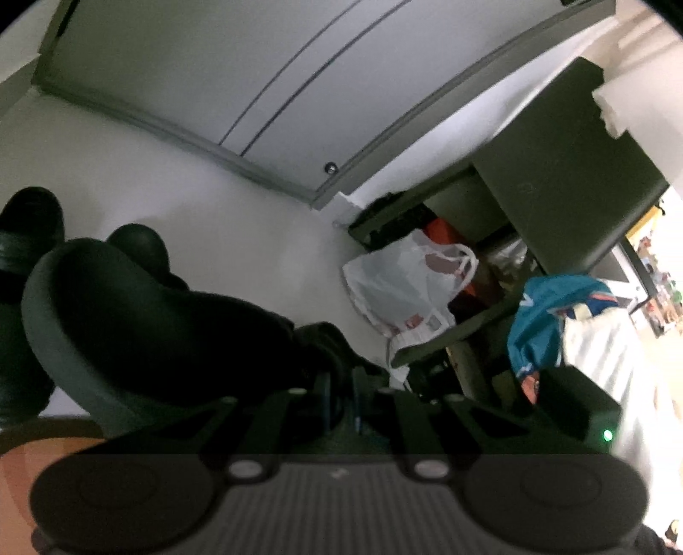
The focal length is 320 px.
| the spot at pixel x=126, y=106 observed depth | 0.387m. |
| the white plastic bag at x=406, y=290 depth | 0.611m. |
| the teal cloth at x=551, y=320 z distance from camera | 0.411m. |
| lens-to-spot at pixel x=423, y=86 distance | 0.507m. |
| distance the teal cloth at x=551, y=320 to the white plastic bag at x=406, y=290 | 0.287m. |
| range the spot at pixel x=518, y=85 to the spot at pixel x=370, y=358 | 0.698m. |
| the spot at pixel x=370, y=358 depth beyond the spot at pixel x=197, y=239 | 0.175m. |
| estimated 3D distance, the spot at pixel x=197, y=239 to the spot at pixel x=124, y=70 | 0.348m. |
